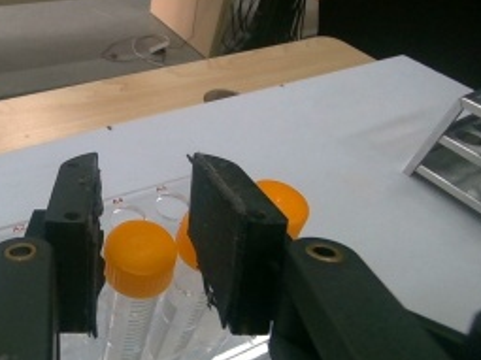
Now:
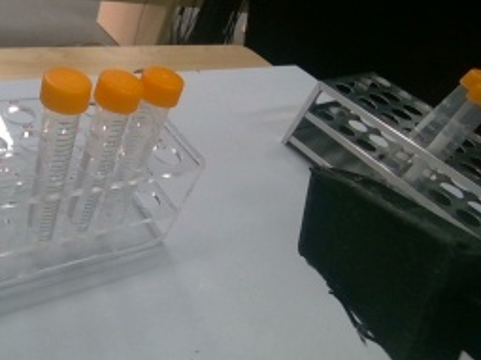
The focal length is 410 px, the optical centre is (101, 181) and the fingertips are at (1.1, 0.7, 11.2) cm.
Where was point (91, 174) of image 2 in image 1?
[177, 329]
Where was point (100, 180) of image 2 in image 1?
[188, 330]
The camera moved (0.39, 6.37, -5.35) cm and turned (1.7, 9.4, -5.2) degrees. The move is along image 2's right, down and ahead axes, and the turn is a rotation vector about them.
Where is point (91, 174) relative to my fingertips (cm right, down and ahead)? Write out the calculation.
Match in image 1: (177, 329)
Lens distortion: small
With the camera's turn undone = (177, 329) rotated by (-1.7, -9.4, 5.2) degrees = (95, 344)
Disparity in y = 344 − 174 = 170 px
Pixels from centre = 344 − 181 = 163 px
Depth = (focal length × move down − pixels from centre × move ahead) ÷ disparity = (410 × 6.37 − 163 × (-5.35)) ÷ 170 = (2611.7 − (-872.05)) ÷ 170 = 3483.75 ÷ 170 = 20.5 cm
Right of the camera = (x − centre x) × depth ÷ focal length = (91 − 101) × 20.5 ÷ 410 = -0.5 cm
Down from the camera = (y − centre y) × depth ÷ focal length = (174 − 181) × 20.5 ÷ 410 = -0.3 cm
Offset = (right, down, depth) − fingertips = (-0.5, -0.3, 20.5) − (1.1, 0.7, 11.2) = (-1.6, -1.0, 9.3) cm
Is that point where the fingertips would close? no
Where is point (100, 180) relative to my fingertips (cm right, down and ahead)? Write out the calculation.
Match in image 1: (188, 330)
Lens distortion: small
With the camera's turn undone = (188, 330) rotated by (-1.7, -9.4, 5.2) degrees = (106, 345)
Disparity in y = 345 − 180 = 165 px
Pixels from centre = 345 − 181 = 164 px
Depth = (focal length × move down − pixels from centre × move ahead) ÷ disparity = (410 × 6.37 − 164 × (-5.35)) ÷ 165 = (2611.7 − (-877.4)) ÷ 165 = 3489.1 ÷ 165 = 21.1 cm
Right of the camera = (x − centre x) × depth ÷ focal length = (100 − 101) × 21.1 ÷ 410 = -0.1 cm
Down from the camera = (y − centre y) × depth ÷ focal length = (180 − 181) × 21.1 ÷ 410 = -0.1 cm
Offset = (right, down, depth) − fingertips = (-0.1, -0.1, 21.1) − (1.1, 0.7, 11.2) = (-1.2, -0.8, 9.9) cm
Is that point where the fingertips would close? no
